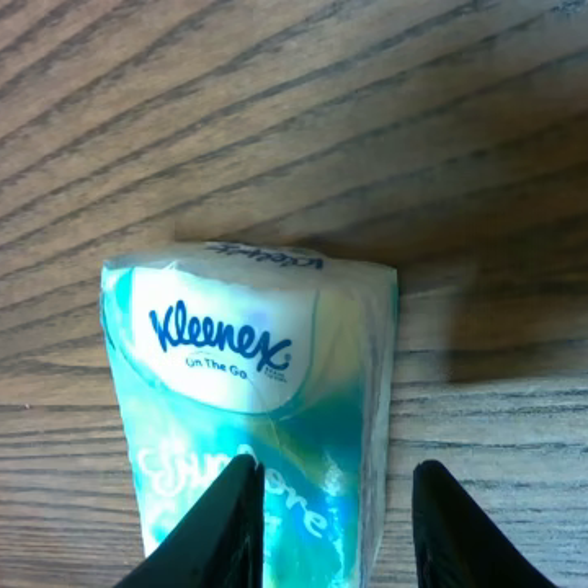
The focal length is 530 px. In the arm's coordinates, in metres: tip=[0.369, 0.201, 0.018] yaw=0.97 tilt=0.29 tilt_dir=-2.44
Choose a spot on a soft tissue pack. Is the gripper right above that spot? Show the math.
Soft tissue pack: pixel (250, 327)
Spot straight below the gripper: (351, 485)
Error right in the picture ≈ -0.016 m
Error up in the picture ≈ 0.031 m
Picture right, in the arm's axes = (cos(yaw), sin(yaw)) = (cos(0.97), sin(0.97)) = (0.565, 0.825)
Picture up, in the arm's axes = (-sin(yaw), cos(yaw)) = (-0.825, 0.565)
Move = error right × picture right + error up × picture up = -0.016 × (0.565, 0.825) + 0.031 × (-0.825, 0.565) = (-0.035, 0.004) m
Goal = tip + move = (0.369, 0.201) + (-0.035, 0.004) = (0.334, 0.205) m
Length of the move = √((-0.035)² + 0.004²) = 0.035 m
Lined up (within 0.02 m)? 0.035 ≥ 0.02, so no
